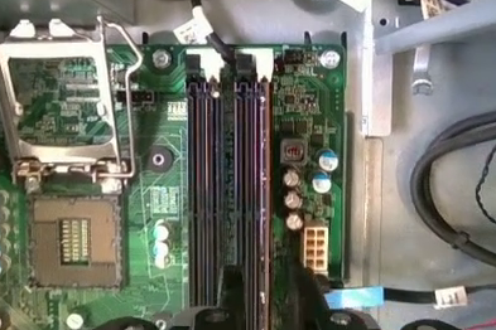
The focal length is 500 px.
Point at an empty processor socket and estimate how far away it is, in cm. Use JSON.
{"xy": [71, 237], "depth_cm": 21.9}
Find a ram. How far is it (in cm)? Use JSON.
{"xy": [263, 198], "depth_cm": 20.7}
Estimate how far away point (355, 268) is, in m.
0.229
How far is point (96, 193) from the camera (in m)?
0.216
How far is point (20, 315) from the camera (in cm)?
22.3
